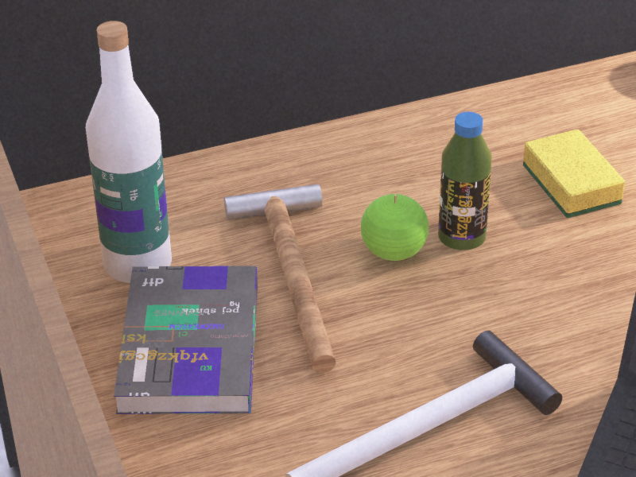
Range to the hammer near [442, 409] (m)? Digits only.
1.5
How much farther into the scene does the sponge near [573, 173] lie than the surface at [44, 269] (m)? Digits only.
0.5
What's the 3D distance the hammer near [442, 409] to the surface at [79, 75] (m)? Digits only.
0.7
Which would the camera see as farther away: the surface at [136, 100] or the surface at [79, 75]?
surface at [79, 75]
Estimate the distance from the camera to the bottle near [126, 164]. (Unit: m) Digits only.
1.6
